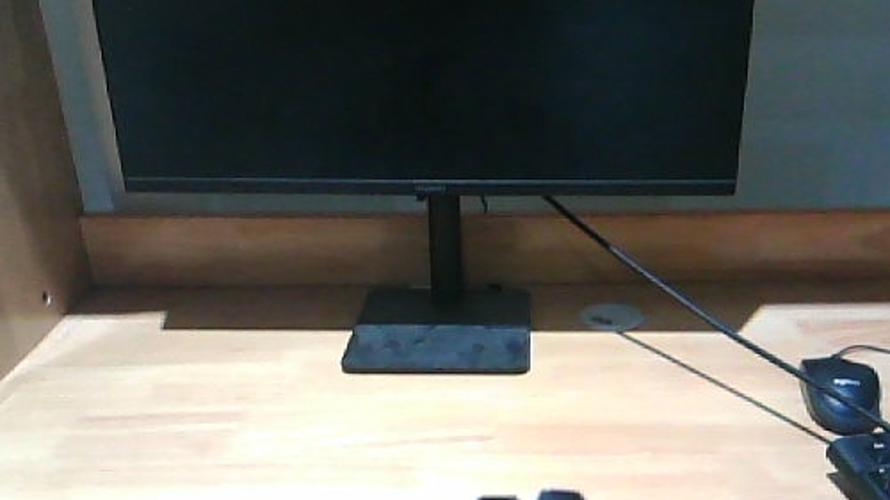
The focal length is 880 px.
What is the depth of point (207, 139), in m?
0.761
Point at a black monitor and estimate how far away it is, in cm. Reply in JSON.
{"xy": [422, 64], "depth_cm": 74.0}
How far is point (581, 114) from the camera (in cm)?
75.8
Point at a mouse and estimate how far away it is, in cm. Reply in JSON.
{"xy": [842, 390], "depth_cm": 73.4}
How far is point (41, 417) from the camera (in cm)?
73.3
